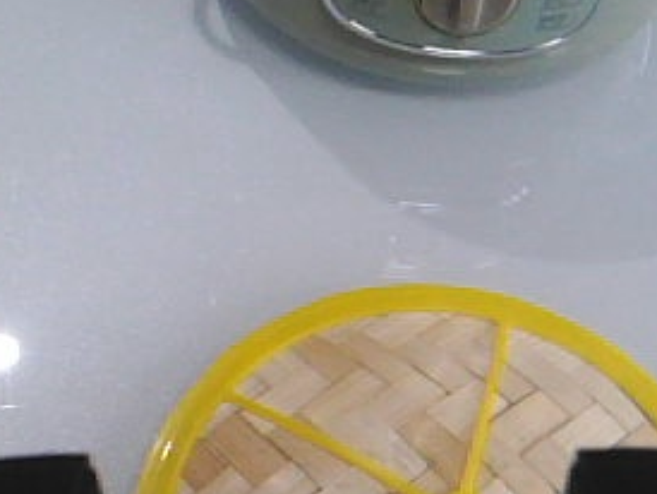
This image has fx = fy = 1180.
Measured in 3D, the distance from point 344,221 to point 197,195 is 66mm.
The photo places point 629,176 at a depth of 548mm.
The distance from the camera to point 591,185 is 543mm.
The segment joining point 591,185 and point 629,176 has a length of 20mm.
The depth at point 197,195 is 519mm.
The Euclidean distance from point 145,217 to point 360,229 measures 94mm.
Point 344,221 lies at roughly 518mm from the camera.
